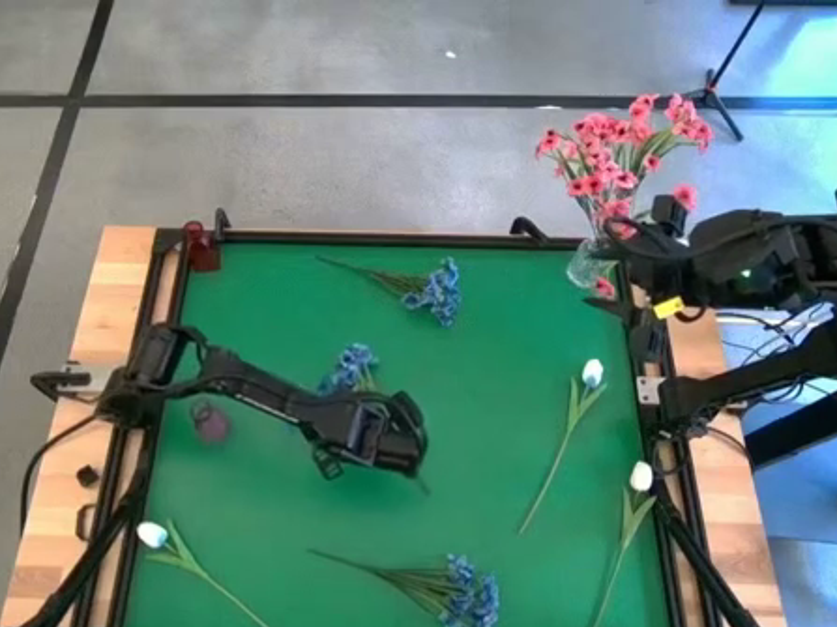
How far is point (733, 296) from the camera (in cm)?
58.2
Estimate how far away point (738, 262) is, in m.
0.506
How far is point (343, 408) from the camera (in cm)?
77.8
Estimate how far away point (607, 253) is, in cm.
69.4
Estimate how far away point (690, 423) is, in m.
0.913
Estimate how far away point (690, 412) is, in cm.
88.6
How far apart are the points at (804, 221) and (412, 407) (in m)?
0.562
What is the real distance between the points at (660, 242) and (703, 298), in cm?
7.7
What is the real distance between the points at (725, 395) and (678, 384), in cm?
7.2
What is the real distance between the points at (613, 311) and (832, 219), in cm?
21.5
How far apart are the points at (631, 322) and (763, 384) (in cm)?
29.9
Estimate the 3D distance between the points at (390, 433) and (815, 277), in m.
0.521
